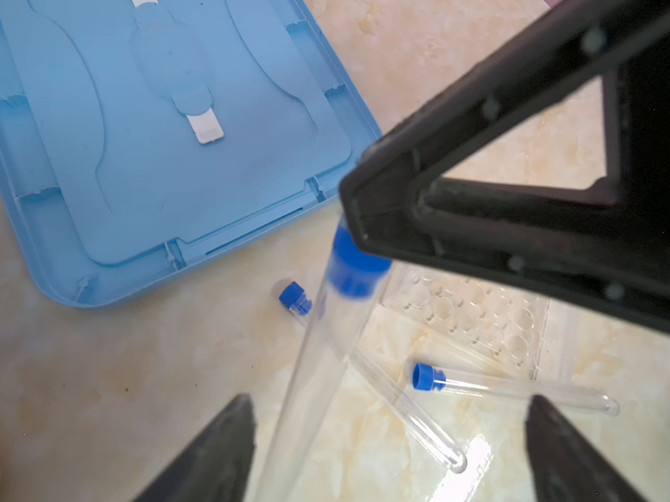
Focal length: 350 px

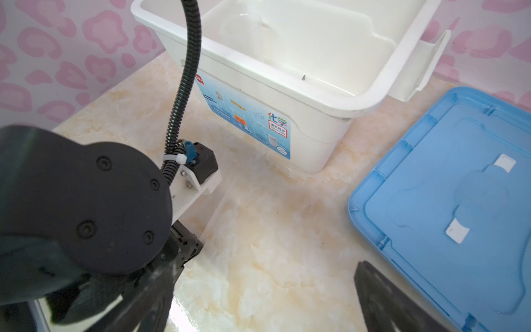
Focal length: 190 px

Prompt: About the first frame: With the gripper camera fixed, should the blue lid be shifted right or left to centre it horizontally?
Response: right

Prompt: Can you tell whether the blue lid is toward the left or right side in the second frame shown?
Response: right

